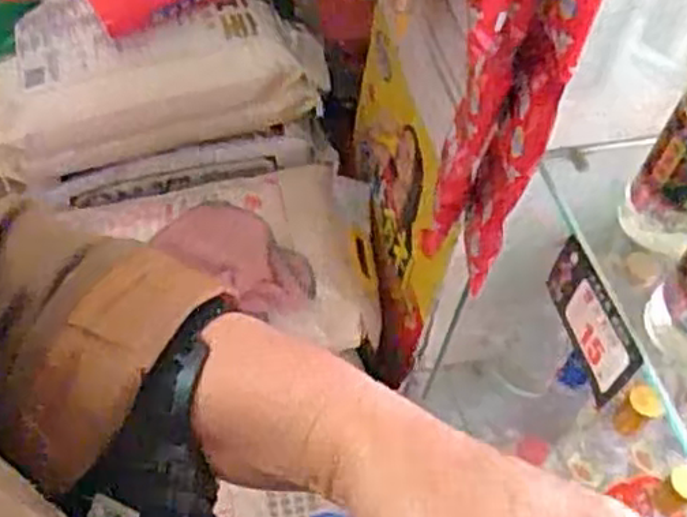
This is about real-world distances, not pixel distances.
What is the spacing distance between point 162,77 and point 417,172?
359mm

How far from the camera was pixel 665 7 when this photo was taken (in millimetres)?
743

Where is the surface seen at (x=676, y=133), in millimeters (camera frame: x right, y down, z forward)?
(231, -89, 616)

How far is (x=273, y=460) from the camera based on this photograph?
1.029 feet

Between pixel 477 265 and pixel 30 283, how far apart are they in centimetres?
49.3

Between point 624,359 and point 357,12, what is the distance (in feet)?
2.520

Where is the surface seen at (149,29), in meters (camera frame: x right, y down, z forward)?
(-0.261, -0.307, 1.102)

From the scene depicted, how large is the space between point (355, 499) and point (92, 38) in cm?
96.8

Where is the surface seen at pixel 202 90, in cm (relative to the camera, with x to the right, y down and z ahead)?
(-19.1, -22.6, 112.5)

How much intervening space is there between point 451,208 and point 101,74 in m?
0.571

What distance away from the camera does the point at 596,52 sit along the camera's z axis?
0.788 metres

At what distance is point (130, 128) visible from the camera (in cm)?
117.7

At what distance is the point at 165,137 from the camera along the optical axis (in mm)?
1199

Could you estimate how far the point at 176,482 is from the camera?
324 mm

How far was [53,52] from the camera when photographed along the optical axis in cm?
112.2

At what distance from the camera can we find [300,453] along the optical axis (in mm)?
308

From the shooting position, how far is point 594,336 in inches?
27.54

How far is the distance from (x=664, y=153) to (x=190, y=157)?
2.479 ft

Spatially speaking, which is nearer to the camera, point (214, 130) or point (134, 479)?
point (134, 479)

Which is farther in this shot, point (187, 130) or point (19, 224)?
point (187, 130)
